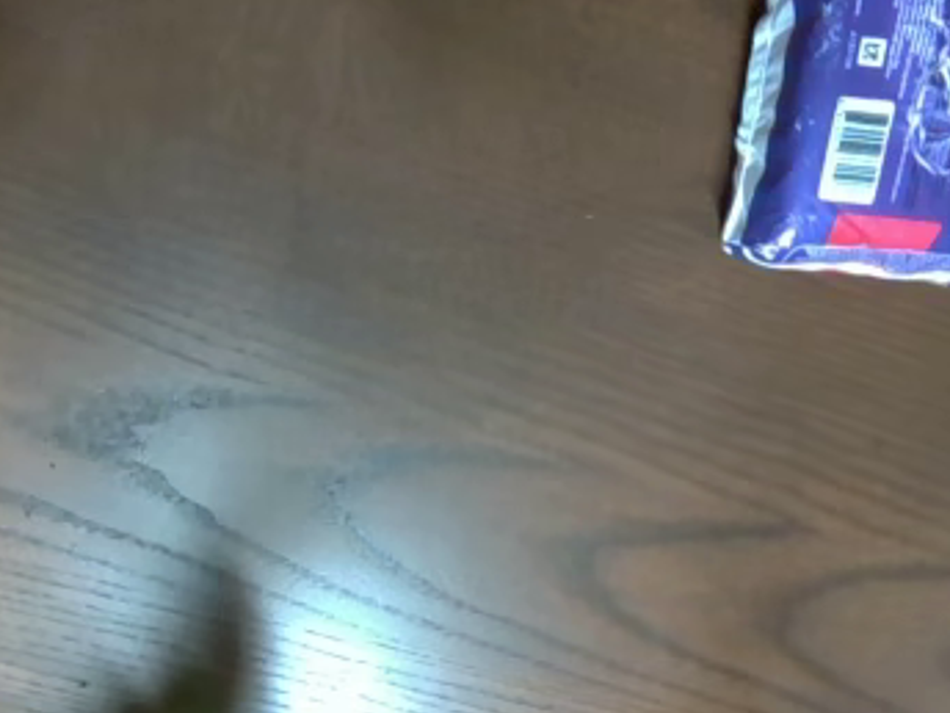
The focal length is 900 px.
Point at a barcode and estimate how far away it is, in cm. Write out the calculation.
Location: (865, 114)
Endpoints: (846, 201), (866, 101)
Size in the image = √((866 − 846)² + (201 − 101)²) = 102 px
Actual size ≈ 3.2 cm
Distance = focal length × actual size ÷ size in the image = 900 × 3.2 ÷ 102 = 28.2 cm
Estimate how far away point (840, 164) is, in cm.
29.5
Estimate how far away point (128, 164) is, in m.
0.333
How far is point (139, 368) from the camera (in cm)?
35.2
